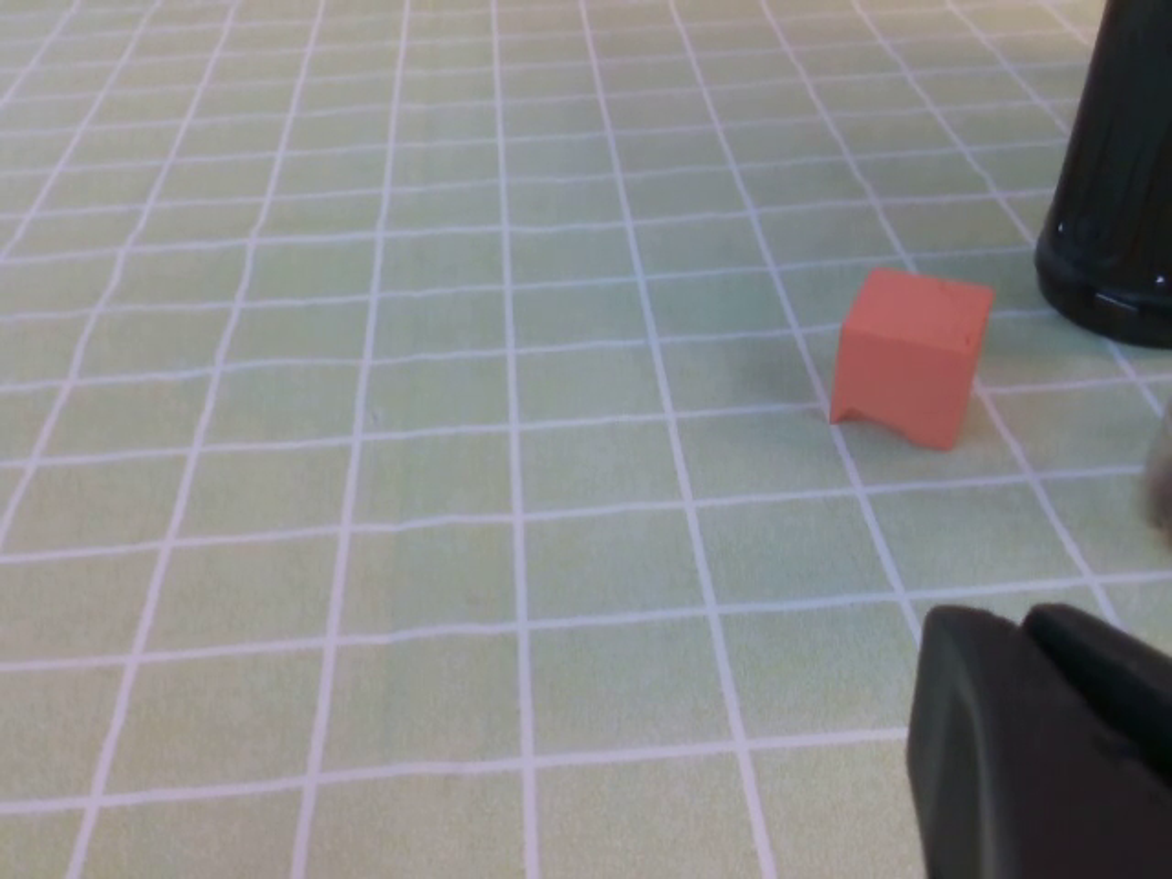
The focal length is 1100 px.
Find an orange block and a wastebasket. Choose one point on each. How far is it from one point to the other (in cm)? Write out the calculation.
Orange block: at (912, 328), depth: about 30.5 cm
Wastebasket: at (1105, 246), depth: about 33.9 cm
Offset in the image plane: about 7.4 cm
Depth offset = 33.9 - 30.5 = 3.4 cm
Total distance = sqrt(offset in the image plane^2 + depth offset^2) = sqrt(7.4^2 + 3.4^2) = 8.1 cm
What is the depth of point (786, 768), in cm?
24.5
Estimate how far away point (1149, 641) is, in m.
0.266
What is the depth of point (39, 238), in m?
0.436
